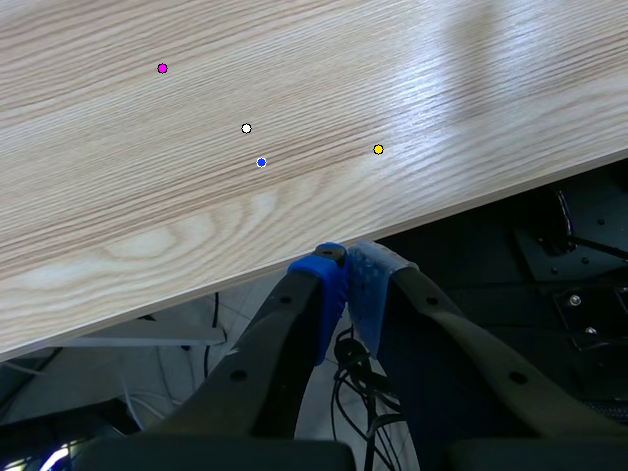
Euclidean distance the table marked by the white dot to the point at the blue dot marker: 21 mm.
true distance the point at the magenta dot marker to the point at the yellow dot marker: 128 mm.
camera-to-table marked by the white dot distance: 194 mm.
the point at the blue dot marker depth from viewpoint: 189 mm.
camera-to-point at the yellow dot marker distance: 183 mm.
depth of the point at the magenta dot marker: 210 mm.
